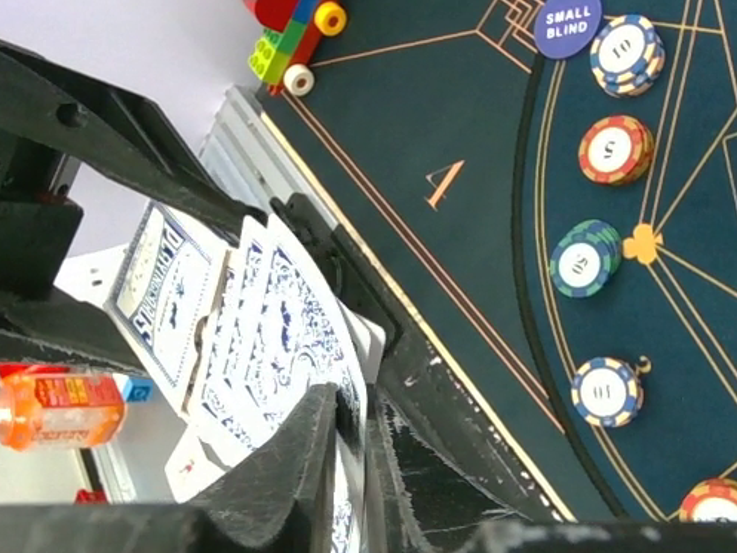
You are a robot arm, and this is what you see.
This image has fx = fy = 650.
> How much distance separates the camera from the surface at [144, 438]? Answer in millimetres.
832
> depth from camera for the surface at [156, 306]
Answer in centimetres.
25.0
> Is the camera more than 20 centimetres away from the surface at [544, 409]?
yes
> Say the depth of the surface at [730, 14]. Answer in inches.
14.4
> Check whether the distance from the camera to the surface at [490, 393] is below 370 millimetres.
no
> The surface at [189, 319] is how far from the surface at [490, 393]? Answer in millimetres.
283
